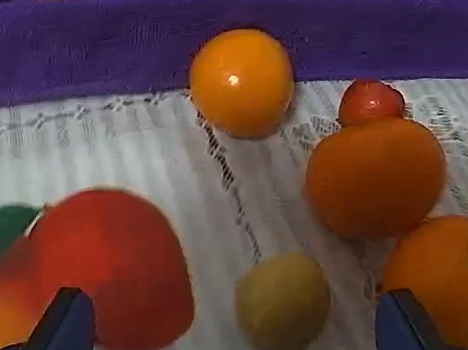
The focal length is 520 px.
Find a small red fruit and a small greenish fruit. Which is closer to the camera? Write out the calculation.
Small red fruit: pixel (371, 102), depth ≈ 16.5 cm
Small greenish fruit: pixel (283, 301), depth ≈ 11.9 cm
Comparison: 11.9 < 16.5
Closer to the camera: small greenish fruit
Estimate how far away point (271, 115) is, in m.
0.160
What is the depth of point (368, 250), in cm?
15.4
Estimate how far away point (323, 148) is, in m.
0.143
